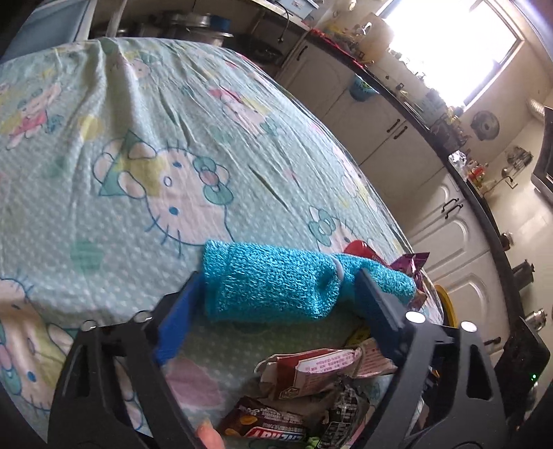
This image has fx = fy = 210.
Is the separation between the surface at (x=149, y=212) and the camera under 20 cm? True or false?
Answer:
True
Point to a blue knitted roll, then give the depth in centimeters. Answer 'NOT_FOUND' if you can't see it.
Answer:
(x=276, y=286), 10.7 cm
The surface at (x=327, y=43) — depth? Use centimeters.
Answer:
95.5 cm
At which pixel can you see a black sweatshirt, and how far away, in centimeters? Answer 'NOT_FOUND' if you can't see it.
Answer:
NOT_FOUND
